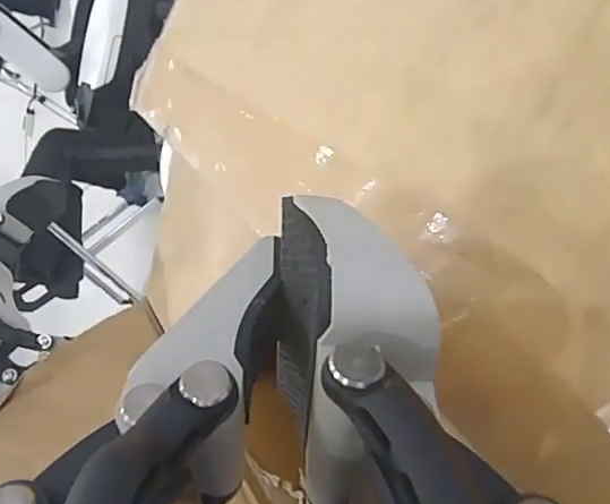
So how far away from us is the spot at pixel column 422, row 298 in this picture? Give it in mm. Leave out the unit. 100
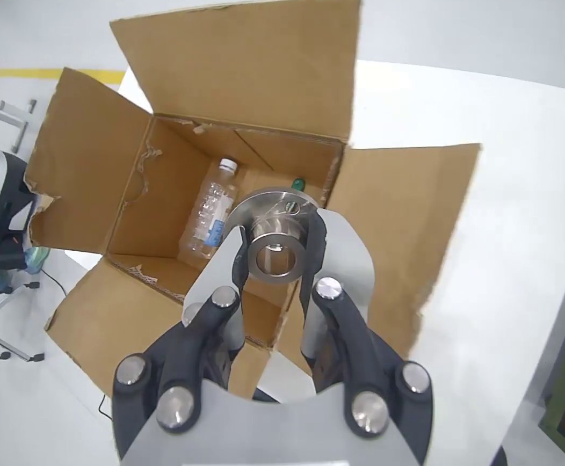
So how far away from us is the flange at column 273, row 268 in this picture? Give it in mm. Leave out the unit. 133
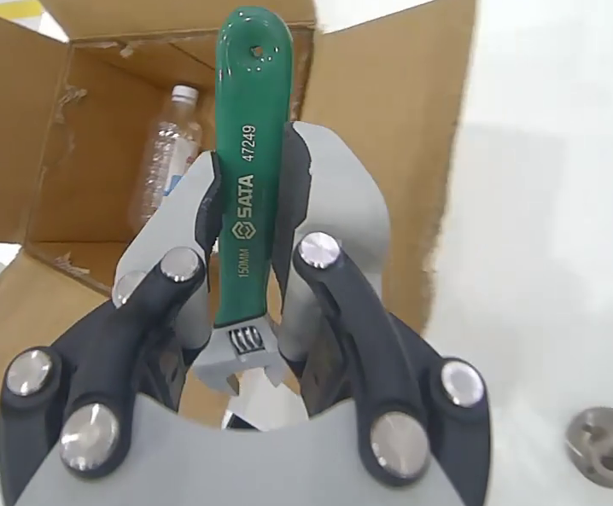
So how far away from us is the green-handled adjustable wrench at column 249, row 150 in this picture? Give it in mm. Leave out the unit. 117
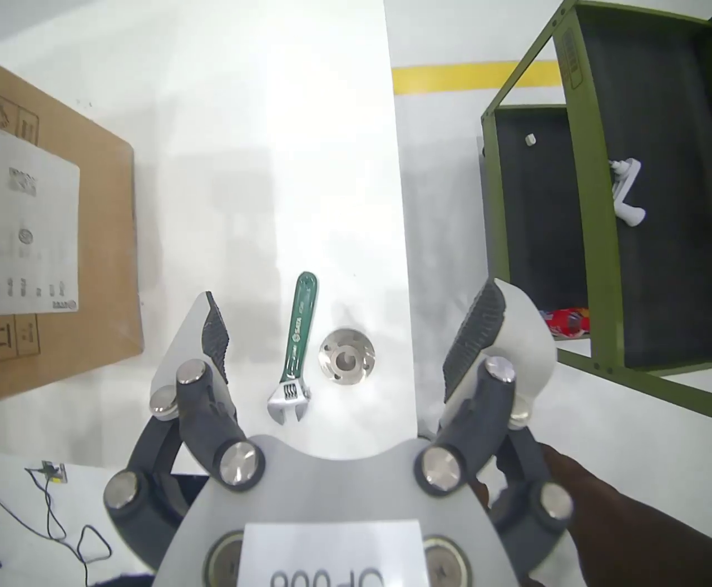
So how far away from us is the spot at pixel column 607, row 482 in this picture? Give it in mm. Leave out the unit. 815
